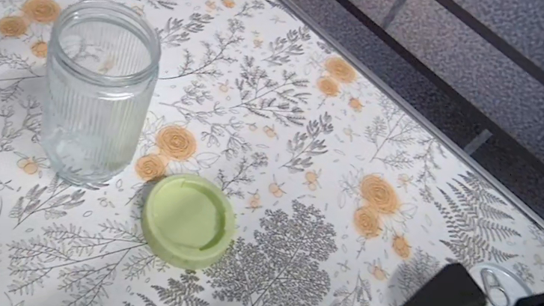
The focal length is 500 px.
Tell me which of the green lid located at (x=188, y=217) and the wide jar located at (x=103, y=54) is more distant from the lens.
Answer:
green lid
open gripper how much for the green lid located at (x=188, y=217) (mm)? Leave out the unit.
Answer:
78
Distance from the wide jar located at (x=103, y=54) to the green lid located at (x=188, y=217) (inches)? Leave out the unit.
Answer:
6.0
